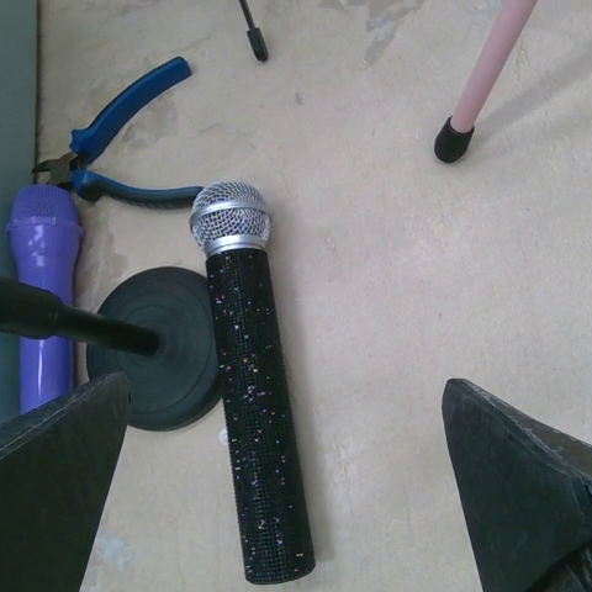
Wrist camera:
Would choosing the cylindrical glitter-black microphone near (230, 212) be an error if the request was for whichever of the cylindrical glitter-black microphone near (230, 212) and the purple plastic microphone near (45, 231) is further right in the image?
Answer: no
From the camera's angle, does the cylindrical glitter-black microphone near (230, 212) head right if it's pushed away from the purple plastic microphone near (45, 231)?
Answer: yes
